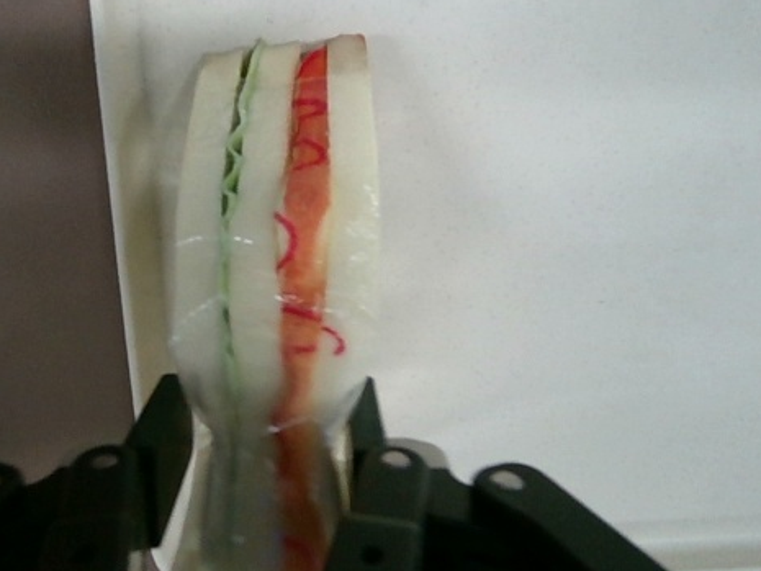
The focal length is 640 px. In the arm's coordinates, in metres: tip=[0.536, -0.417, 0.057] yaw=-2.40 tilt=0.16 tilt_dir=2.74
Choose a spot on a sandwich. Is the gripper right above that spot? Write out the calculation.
Sandwich: at (270, 228)
Spot straight below the gripper: (270, 406)
Offset right in the picture ≈ 0.002 m
Offset up in the picture ≈ 0.052 m
Picture right, in the arm's axes = (cos(yaw), sin(yaw)) = (cos(-2.40), sin(-2.40)) = (-0.737, -0.675)
Picture up, in the arm's axes = (-sin(yaw), cos(yaw)) = (0.675, -0.737)
Move = offset right × picture right + offset up × picture up = 0.002 × (-0.737, -0.675) + 0.052 × (0.675, -0.737) = (0.034, -0.040) m
Goal = tip + move = (0.536, -0.417) + (0.034, -0.040) = (0.570, -0.457) m
Distance to move = √(0.034² + (-0.040)²) = 0.052 m
Lined up (within 0.02 m)? 0.052 ≥ 0.02, so no
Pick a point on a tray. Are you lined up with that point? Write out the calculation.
Tray: at (576, 98)
Spot straight below the gripper: (270, 406)
Offset right in the picture ≈ 0.100 m
Offset up in the picture ≈ 0.069 m
Picture right, in the arm's axes = (cos(yaw), sin(yaw)) = (cos(-2.40), sin(-2.40)) = (-0.737, -0.675)
Picture up, in the arm's axes = (-sin(yaw), cos(yaw)) = (0.675, -0.737)
Move = offset right × picture right + offset up × picture up = 0.100 × (-0.737, -0.675) + 0.069 × (0.675, -0.737) = (-0.027, -0.118) m
Goal = tip + move = (0.536, -0.417) + (-0.027, -0.118) = (0.509, -0.535) m
Distance to move = √((-0.027)² + (-0.118)²) = 0.121 m
Lined up (within 0.02 m)? 0.121 ≥ 0.02, so no
